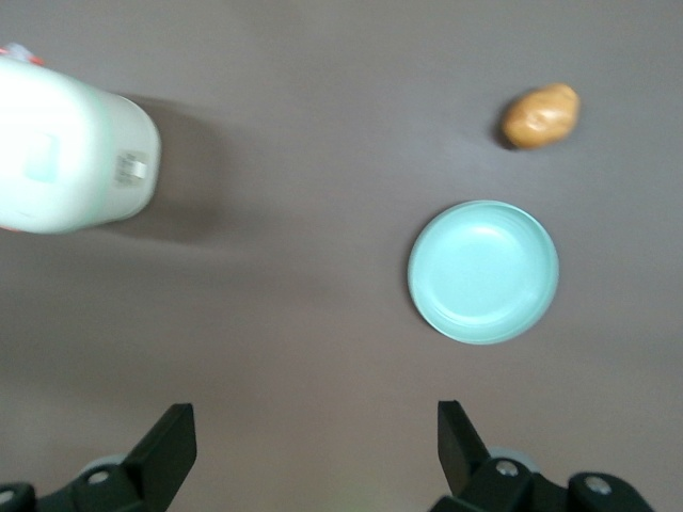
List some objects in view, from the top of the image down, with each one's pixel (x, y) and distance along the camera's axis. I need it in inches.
- brown potato: [546, 114]; 19.4 in
- white plastic bottle: [75, 155]; 15.2 in
- turquoise plate: [480, 272]; 22.5 in

